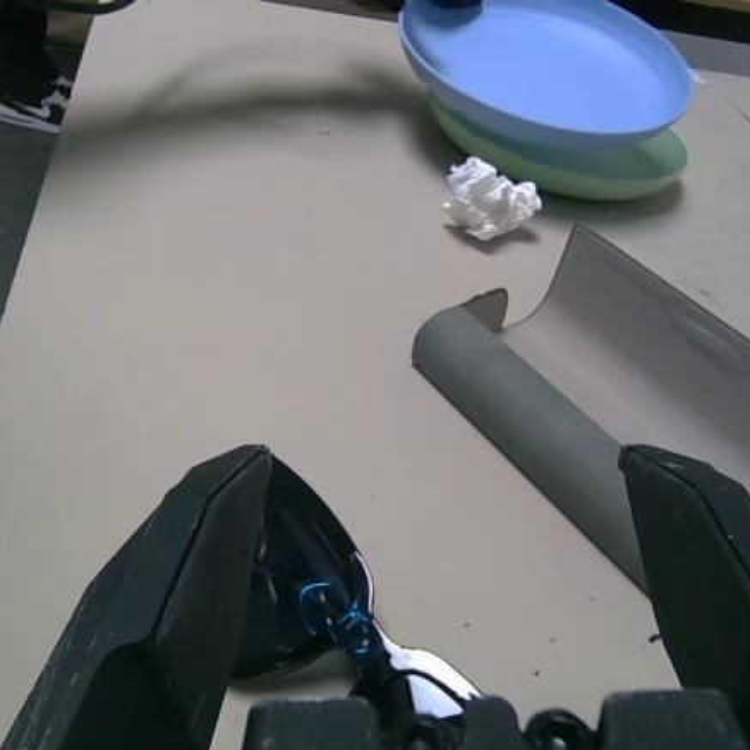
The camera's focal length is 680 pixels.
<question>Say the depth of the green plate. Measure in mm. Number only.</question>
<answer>424</answer>
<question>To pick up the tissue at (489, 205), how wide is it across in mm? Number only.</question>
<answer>46</answer>
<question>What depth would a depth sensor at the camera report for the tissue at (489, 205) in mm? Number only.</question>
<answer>363</answer>
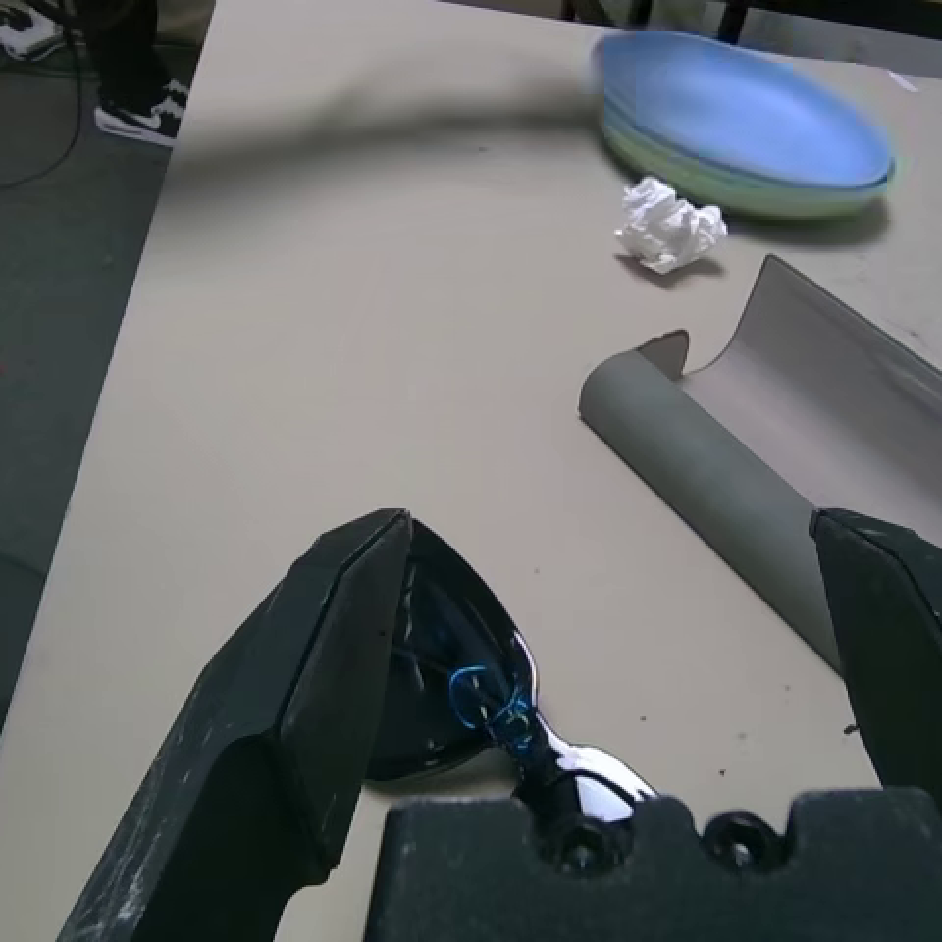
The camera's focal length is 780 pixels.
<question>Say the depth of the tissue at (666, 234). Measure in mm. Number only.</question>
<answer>364</answer>
